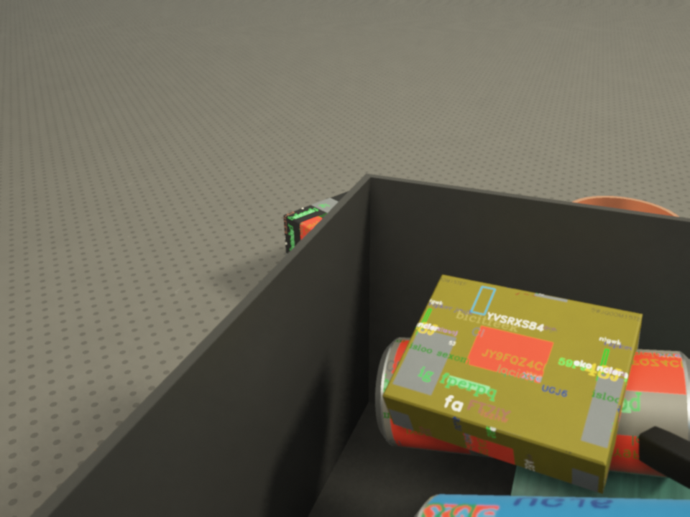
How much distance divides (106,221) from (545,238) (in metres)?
0.520

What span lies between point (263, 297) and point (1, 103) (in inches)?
42.52

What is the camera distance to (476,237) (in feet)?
1.116

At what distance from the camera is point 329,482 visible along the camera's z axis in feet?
1.217

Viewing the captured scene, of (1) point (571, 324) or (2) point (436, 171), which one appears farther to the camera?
(2) point (436, 171)

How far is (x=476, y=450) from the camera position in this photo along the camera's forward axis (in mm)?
262

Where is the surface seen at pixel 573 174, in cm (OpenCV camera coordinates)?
(29.1, -10.8, 79.2)

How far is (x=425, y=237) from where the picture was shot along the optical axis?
35.2 centimetres

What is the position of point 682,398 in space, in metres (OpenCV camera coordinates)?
(0.132, 0.055, 0.244)

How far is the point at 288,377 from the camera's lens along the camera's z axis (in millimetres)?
287

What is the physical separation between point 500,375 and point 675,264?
11.9 centimetres

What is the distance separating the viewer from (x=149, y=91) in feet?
3.841

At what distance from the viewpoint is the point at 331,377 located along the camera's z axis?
0.346 metres

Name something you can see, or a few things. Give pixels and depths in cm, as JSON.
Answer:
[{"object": "box", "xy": [518, 378], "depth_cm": 25.4}]

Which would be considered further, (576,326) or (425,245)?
(425,245)

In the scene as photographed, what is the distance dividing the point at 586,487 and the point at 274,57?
132.0cm

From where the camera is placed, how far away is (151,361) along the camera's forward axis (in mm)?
476

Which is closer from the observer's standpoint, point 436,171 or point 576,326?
point 576,326
